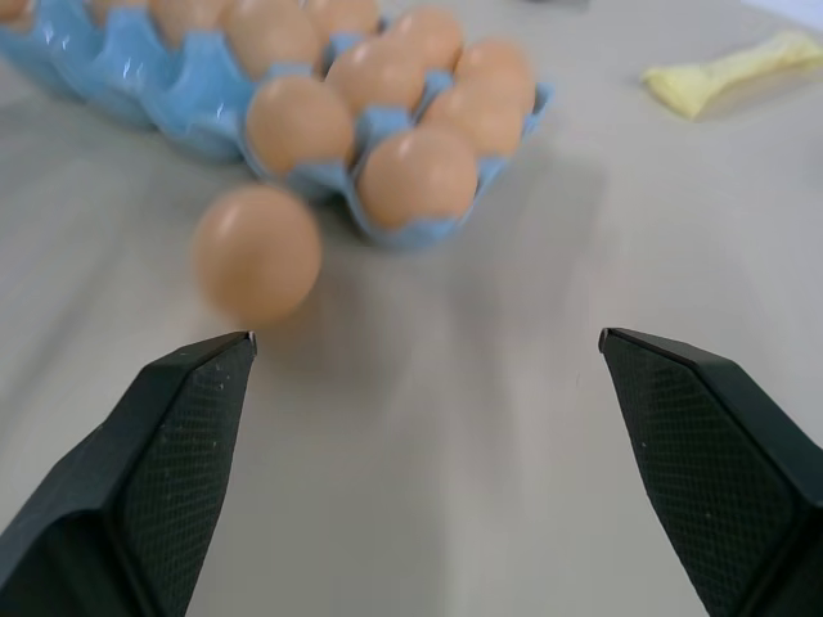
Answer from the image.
Can I get the width of the egg seen at 259,253? No need to be exact. -> 40 millimeters
Where along the depth axis is the egg seen at 259,253, counting from the camera? No need to be exact. -> 152 millimeters
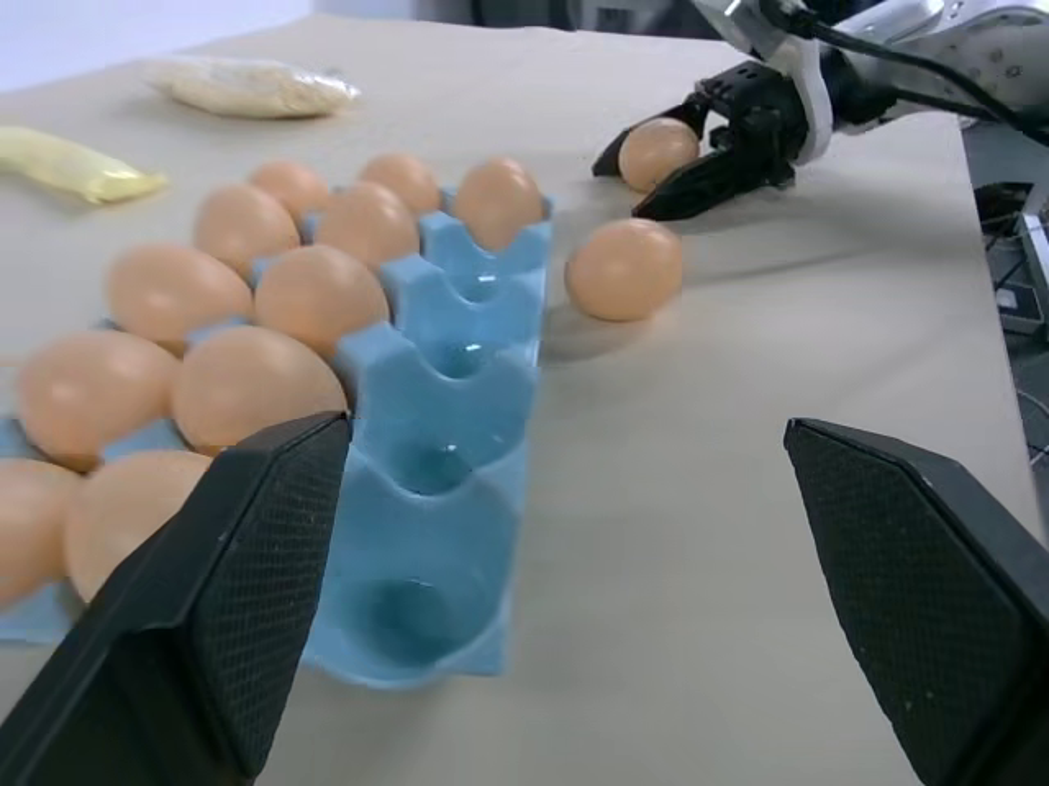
Where along the depth axis is the egg seen at 625,274, counting from the camera? No need to be exact. -> 262 millimeters
